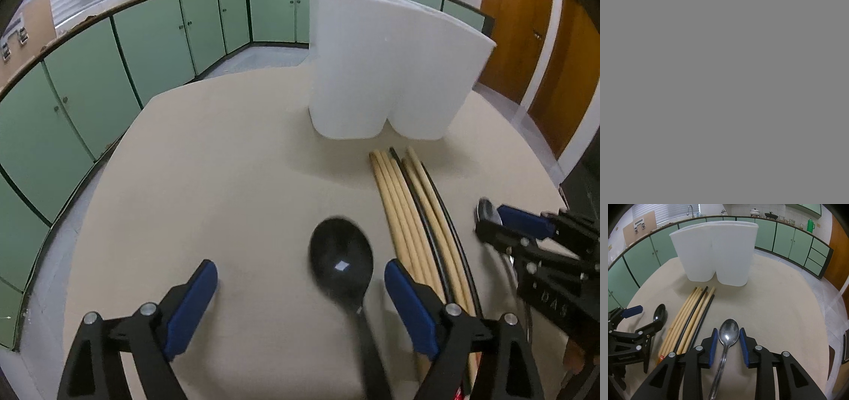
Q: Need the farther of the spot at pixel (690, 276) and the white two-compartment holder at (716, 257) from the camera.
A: The spot at pixel (690, 276) is further.
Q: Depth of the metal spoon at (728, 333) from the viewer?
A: That's 123 millimeters.
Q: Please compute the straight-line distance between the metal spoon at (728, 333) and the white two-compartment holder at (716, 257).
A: Roughly 113 millimeters in a straight line.
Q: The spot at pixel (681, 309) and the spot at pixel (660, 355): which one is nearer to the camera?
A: The spot at pixel (660, 355), by the look of it.
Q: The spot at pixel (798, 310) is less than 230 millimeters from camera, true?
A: Yes.
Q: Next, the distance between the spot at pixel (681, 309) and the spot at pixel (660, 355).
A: Estimated: 91 millimeters.
